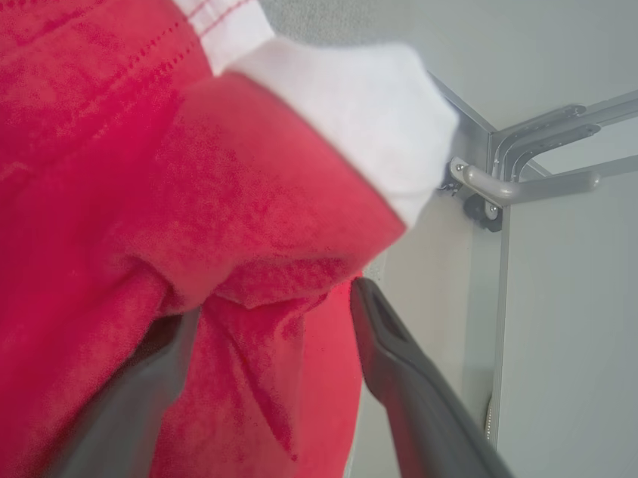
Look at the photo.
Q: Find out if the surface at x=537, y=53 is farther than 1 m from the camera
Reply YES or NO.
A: NO
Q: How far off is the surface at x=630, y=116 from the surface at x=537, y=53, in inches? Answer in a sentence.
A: The real-world distance between the surface at x=537, y=53 and the surface at x=630, y=116 is approximately 8.7 in.
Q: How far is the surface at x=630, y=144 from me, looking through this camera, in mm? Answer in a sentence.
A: The estimated depth of the surface at x=630, y=144 from the camera is 708 mm.
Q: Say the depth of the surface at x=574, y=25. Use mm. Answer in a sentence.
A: The range from the camera to the surface at x=574, y=25 is 566 mm.
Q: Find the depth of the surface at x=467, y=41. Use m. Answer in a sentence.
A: The surface at x=467, y=41 appears at a camera distance of 0.604 m.
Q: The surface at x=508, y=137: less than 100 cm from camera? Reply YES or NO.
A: YES
